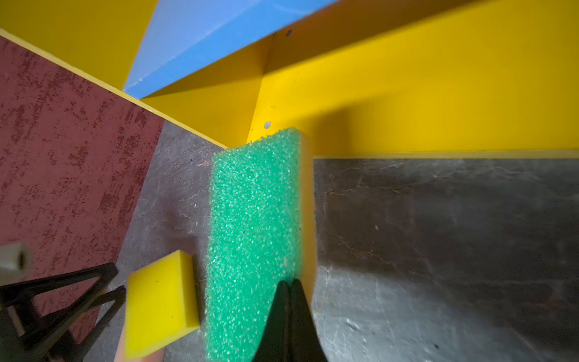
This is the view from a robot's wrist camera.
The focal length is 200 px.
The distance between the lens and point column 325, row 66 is 22 centimeters.
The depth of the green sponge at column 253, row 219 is 11 centimeters.
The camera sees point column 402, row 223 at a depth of 15 centimeters.
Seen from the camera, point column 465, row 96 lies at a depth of 14 centimeters.
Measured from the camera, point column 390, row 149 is 16 centimeters away.
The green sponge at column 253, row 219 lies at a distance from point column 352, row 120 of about 13 centimeters.
